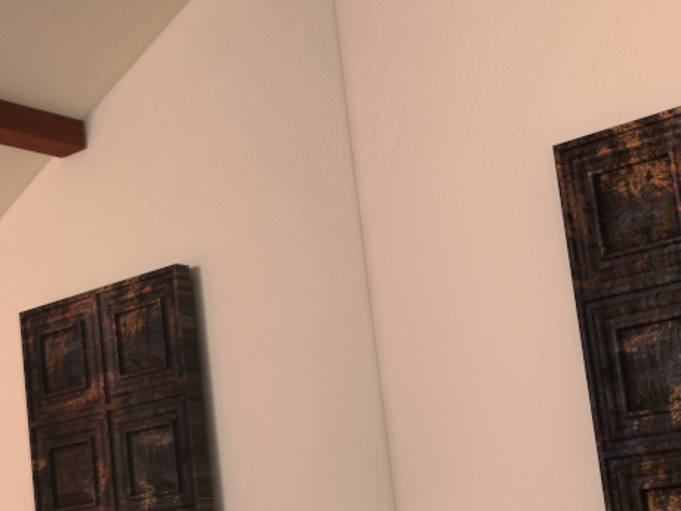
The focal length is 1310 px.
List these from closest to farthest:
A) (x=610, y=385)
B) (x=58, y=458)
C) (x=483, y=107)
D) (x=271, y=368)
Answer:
1. (x=58, y=458)
2. (x=610, y=385)
3. (x=271, y=368)
4. (x=483, y=107)

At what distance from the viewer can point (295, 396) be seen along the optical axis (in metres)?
2.73

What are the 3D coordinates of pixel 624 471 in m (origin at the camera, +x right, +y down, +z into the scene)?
(0.55, 0.41, 2.47)

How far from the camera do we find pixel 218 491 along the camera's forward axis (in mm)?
2496

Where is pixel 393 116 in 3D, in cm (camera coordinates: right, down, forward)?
(12, -32, 307)

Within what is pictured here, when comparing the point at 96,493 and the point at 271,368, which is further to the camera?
the point at 271,368

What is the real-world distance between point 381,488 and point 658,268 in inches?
31.7

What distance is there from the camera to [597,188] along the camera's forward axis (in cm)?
262

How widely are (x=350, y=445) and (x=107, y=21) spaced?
3.26 feet

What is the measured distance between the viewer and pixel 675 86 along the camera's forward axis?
261cm

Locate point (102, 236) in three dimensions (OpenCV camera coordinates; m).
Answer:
(-0.43, -0.03, 2.46)

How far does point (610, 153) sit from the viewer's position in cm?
261

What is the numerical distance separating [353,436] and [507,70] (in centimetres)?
86

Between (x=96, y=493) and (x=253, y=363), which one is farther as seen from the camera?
(x=253, y=363)

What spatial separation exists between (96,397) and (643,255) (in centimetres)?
106

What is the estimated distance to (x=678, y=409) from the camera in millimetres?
2422

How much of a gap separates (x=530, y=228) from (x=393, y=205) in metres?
0.38

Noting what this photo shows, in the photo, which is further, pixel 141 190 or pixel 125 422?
pixel 141 190

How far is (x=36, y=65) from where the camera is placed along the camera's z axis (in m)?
2.46

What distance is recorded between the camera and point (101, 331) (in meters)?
2.39

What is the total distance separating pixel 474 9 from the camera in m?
2.97

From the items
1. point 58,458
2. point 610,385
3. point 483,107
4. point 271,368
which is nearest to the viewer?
point 58,458

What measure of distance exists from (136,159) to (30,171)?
0.26m
